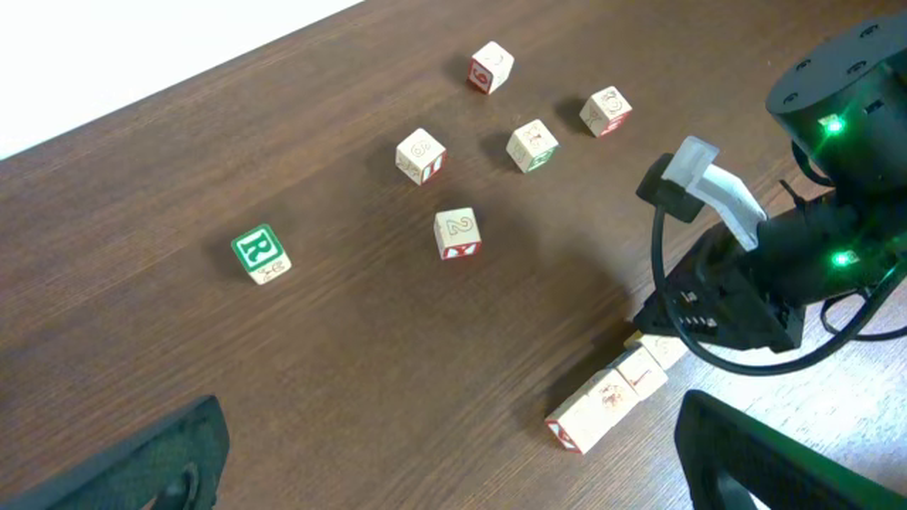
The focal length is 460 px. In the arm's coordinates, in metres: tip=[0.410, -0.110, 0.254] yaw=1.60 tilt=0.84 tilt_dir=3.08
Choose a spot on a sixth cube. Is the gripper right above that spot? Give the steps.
Sixth cube: pixel (607, 109)
Spot straight below the gripper: (414, 433)
Offset right in the picture ≈ 0.168 m
Offset up in the picture ≈ 0.284 m
Picture right, in the arm's axes = (cos(yaw), sin(yaw)) = (cos(1.60), sin(1.60)) = (-0.029, 1.000)
Picture up, in the arm's axes = (-sin(yaw), cos(yaw)) = (-1.000, -0.029)
Move = offset right × picture right + offset up × picture up = 0.168 × (-0.029, 1.000) + 0.284 × (-1.000, -0.029) = (-0.289, 0.160) m
Goal = tip + move = (0.410, -0.110) + (-0.289, 0.160) = (0.121, 0.050) m
Distance to move = √((-0.289)² + 0.160²) = 0.330 m
Lined up (within 0.02 m)? 0.330 ≥ 0.02, so no
